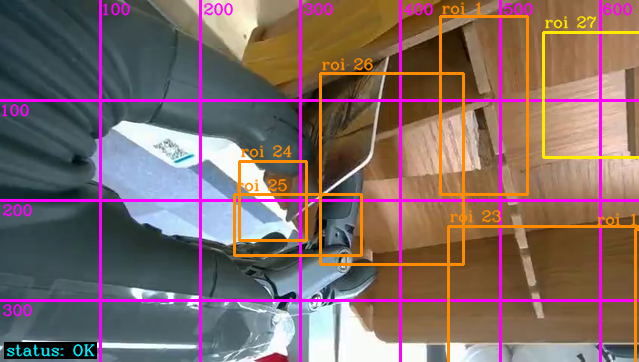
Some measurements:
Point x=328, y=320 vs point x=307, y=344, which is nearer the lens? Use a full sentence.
Between point x=328, y=320 and point x=307, y=344, the lens is nearest to point x=307, y=344.
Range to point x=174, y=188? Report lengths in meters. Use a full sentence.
Point x=174, y=188 is at a depth of 1.91 m.
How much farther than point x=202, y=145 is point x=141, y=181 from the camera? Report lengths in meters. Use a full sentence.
The depth of point x=141, y=181 exceeds that of point x=202, y=145 by 1.66 m.
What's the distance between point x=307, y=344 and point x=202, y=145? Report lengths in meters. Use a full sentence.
Point x=307, y=344 and point x=202, y=145 are 1.07 m apart.
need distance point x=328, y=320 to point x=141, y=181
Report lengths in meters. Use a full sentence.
The direct distance between point x=328, y=320 and point x=141, y=181 works out to 1.33 m.
